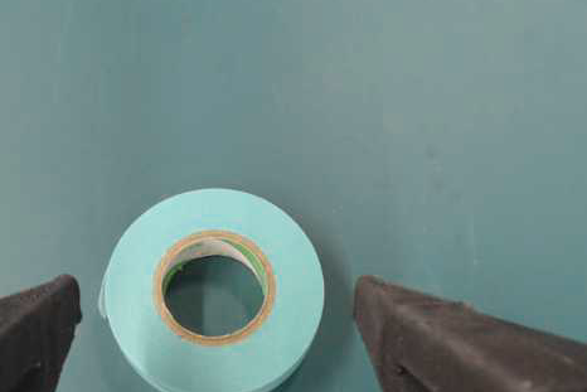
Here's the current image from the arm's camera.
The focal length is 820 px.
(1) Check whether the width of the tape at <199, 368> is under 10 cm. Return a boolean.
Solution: True
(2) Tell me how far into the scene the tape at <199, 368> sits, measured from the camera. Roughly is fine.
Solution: I'd estimate 8 in.
